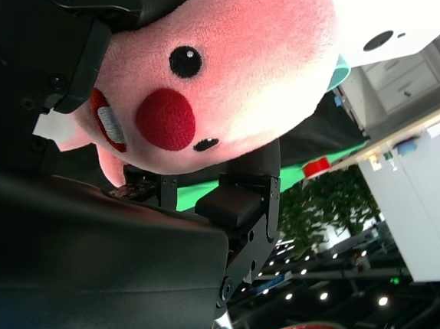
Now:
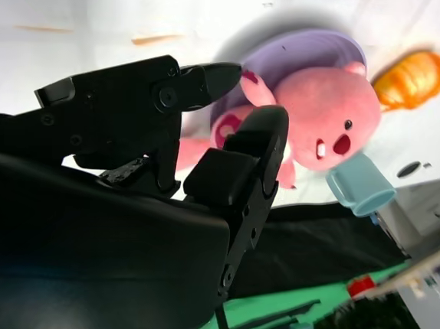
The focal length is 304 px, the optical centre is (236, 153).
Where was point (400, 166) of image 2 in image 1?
[368, 37]
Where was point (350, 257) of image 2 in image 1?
[307, 140]
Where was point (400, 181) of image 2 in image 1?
[366, 56]
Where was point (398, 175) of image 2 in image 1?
[365, 48]
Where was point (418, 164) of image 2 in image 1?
[391, 34]
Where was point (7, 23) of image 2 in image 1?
out of view
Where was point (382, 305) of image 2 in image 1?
[344, 174]
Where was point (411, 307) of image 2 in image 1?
[367, 178]
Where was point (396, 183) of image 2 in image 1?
[362, 59]
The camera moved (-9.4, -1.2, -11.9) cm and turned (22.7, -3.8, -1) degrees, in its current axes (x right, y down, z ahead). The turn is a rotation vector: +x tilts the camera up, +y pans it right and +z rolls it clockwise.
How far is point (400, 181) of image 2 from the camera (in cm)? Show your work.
Same point in image 1: (366, 56)
Lens distortion: small
With the camera's turn undone = (366, 56) rotated by (-22.7, 3.8, 1) degrees = (385, 181)
Parallax in x = 385 - 400 = -15 px
Pixels from centre = 385 - 236 = 149 px
Depth = (focal length * move right - pixels from centre * move ahead) / parallax = (304 * (-9.4) - 149 * (-11.9)) / (-15) = (-2857.6 - (-1773.1)) / (-15) = -1084.5 / (-15) = 72.3 cm
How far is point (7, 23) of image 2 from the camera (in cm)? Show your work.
Same point in image 1: out of view, so can't triangulate
Estimated depth ~ 22.4 cm
